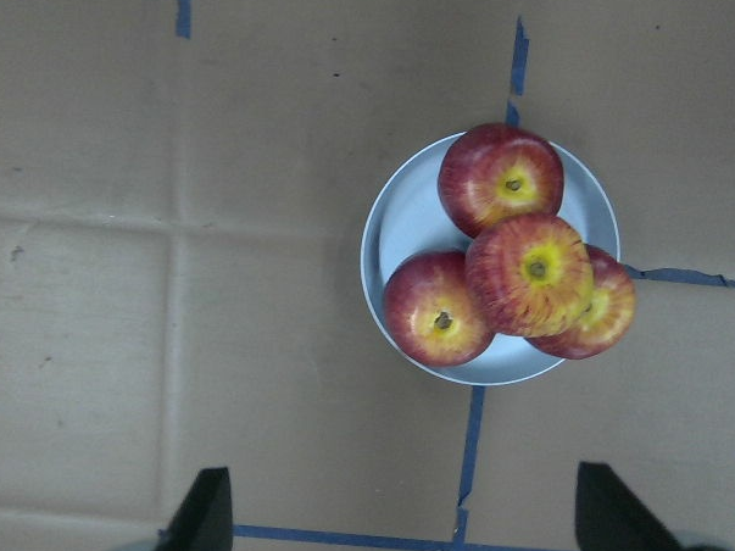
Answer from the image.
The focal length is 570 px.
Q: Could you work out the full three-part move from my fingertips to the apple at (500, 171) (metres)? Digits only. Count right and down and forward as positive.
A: 0.071, -0.101, 0.191
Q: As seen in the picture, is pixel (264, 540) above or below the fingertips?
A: below
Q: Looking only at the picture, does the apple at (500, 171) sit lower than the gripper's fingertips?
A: no
